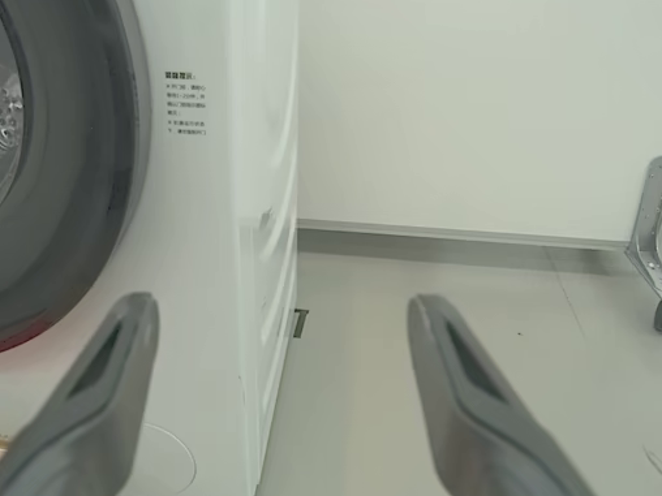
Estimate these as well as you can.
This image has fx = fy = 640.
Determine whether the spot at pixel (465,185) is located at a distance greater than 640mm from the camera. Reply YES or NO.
YES
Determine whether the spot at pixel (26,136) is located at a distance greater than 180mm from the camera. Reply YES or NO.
YES
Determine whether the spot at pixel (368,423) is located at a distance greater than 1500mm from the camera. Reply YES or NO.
NO
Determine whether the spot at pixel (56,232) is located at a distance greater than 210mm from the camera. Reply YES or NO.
YES
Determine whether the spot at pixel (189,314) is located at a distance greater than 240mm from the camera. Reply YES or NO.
YES
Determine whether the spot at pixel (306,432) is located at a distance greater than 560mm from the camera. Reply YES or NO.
YES
